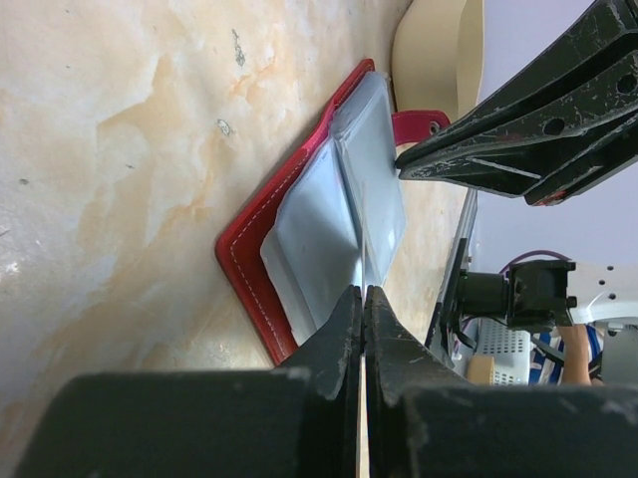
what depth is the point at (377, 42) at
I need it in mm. ~251 millimeters
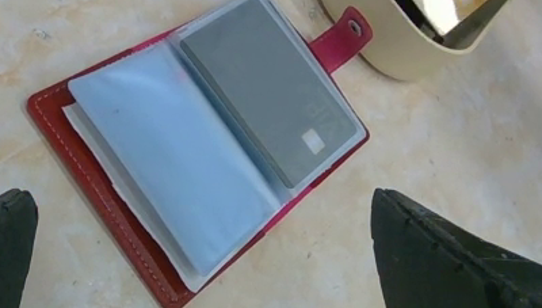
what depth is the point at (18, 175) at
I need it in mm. ~215 millimeters
